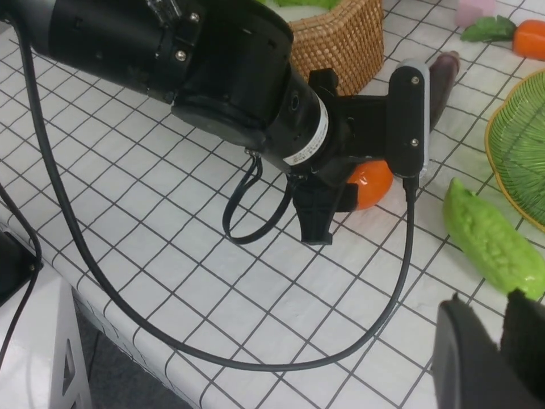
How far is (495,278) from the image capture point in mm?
438

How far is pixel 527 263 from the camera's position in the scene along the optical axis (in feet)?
1.396

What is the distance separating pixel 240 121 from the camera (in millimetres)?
278

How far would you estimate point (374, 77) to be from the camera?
0.651 m

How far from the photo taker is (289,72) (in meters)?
0.295

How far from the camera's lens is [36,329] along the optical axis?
0.558m

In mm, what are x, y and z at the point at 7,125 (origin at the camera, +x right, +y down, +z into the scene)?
(-371, -111, 736)

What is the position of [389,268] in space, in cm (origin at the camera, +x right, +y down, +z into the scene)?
(11.3, 6.2, 49.4)

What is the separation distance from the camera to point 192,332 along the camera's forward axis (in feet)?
1.624

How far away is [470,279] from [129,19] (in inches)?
14.48

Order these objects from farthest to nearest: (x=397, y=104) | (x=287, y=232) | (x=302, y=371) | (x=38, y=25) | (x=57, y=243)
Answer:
(x=57, y=243) > (x=287, y=232) > (x=302, y=371) > (x=397, y=104) > (x=38, y=25)

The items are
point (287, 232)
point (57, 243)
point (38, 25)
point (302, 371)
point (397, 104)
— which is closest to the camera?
point (38, 25)

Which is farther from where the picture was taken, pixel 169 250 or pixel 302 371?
pixel 169 250

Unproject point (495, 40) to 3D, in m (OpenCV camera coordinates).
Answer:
(0.279, -0.205, 0.644)

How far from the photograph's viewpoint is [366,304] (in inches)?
18.78

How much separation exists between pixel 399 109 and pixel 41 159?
0.506 metres

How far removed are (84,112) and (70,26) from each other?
49.1cm

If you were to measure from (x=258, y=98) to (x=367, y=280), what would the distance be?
269mm

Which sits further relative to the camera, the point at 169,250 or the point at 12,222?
the point at 12,222

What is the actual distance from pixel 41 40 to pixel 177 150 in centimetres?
37.9

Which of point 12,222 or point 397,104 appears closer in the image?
point 397,104

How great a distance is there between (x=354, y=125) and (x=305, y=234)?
3.68 inches

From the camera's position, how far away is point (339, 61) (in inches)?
22.59
